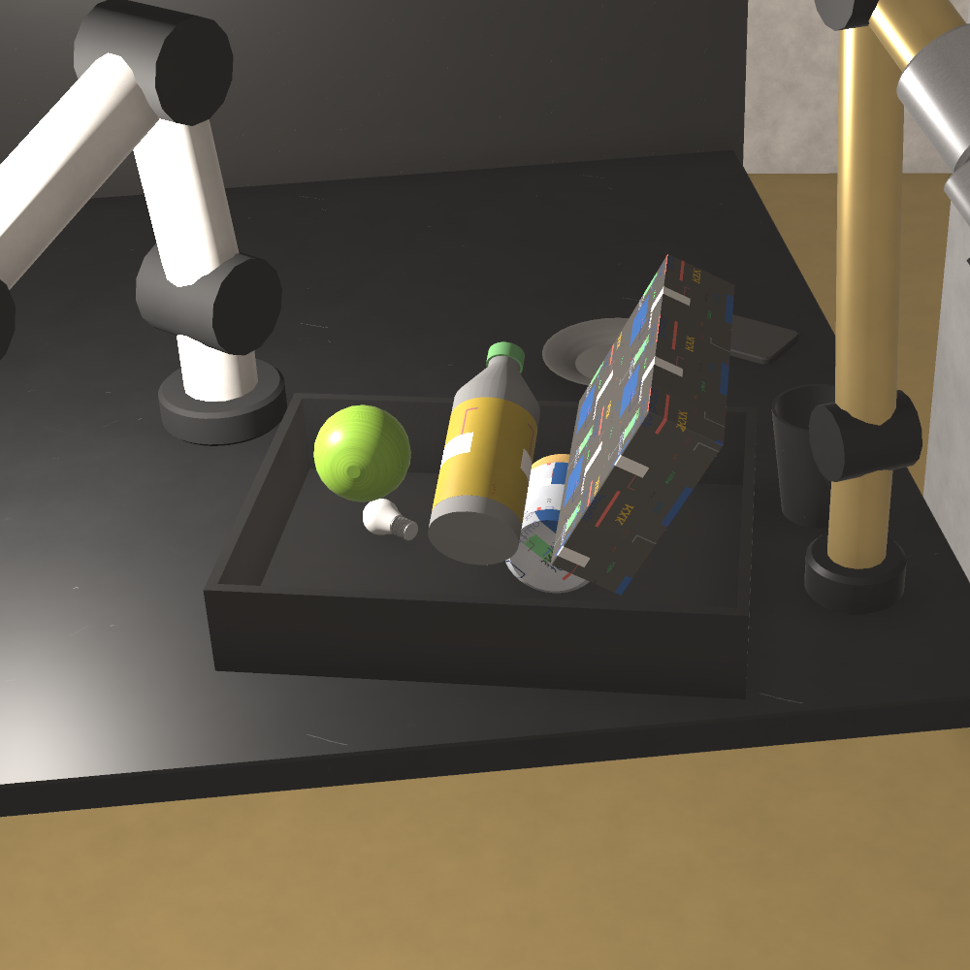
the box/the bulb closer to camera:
box
